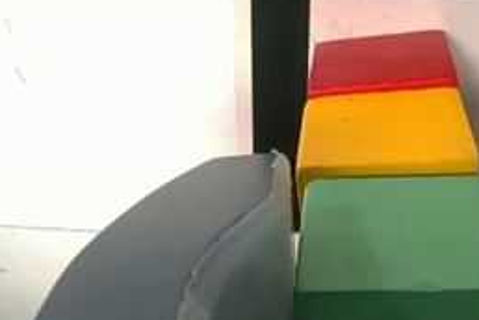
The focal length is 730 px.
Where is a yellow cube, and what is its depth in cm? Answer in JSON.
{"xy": [401, 133], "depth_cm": 17.1}
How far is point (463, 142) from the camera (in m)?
0.16
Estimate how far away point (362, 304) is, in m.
0.12
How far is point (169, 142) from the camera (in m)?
0.25
